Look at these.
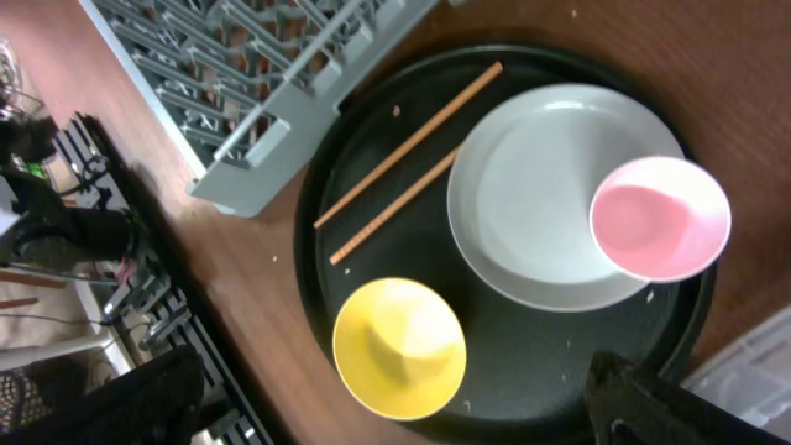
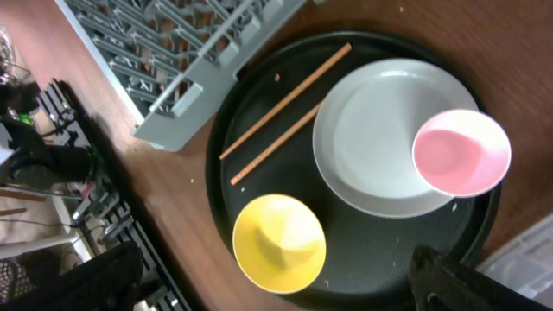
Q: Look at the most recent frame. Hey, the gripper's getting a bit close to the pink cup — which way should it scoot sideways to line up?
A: right
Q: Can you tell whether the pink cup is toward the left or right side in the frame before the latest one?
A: right
